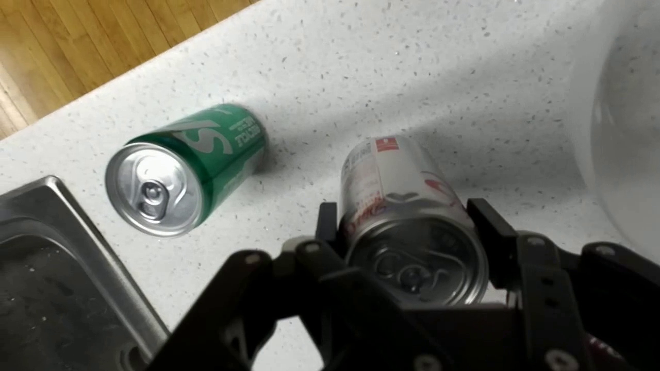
1. How far apart are the can near 396,178 and the point at 569,83 in real space, point to point? Use cm.
16.1
2. Compute the depth of the can near 396,178 in camera coordinates. Use cm.
15.9
3. At what distance from the camera does the point at 210,32 appear? Use cm.
26.4
4. how far apart the point at 551,295 and the point at 52,333
Use cm.
49.7
5. The point at 569,83 is it farther from camera than the point at 294,257? Write 1 for yes and 0 for no.
1
